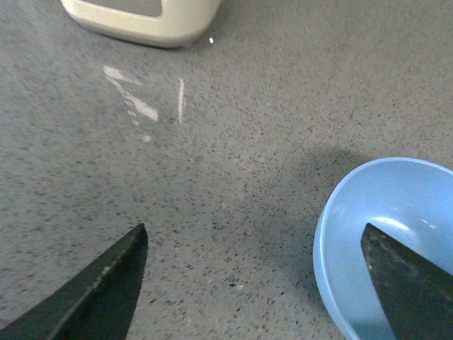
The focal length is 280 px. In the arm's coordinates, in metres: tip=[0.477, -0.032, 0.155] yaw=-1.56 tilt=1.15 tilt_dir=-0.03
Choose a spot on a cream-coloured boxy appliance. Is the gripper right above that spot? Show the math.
Cream-coloured boxy appliance: at (154, 23)
Spot straight below the gripper: (220, 299)
Error right in the picture ≈ -0.072 m
Error up in the picture ≈ 0.215 m
Picture right, in the arm's axes = (cos(yaw), sin(yaw)) = (cos(-1.56), sin(-1.56)) = (0.011, -1.000)
Picture up, in the arm's axes = (-sin(yaw), cos(yaw)) = (1.000, 0.011)
Move = error right · picture right + error up · picture up = -0.072 · (0.011, -1.000) + 0.215 · (1.000, 0.011) = (0.214, 0.074) m
Target = tip + move = (0.477, -0.032) + (0.214, 0.074) = (0.691, 0.042) m
Length of the move = √(0.214² + 0.074²) = 0.226 m
Lined up (within 0.02 m)? 0.226 ≥ 0.02, so no
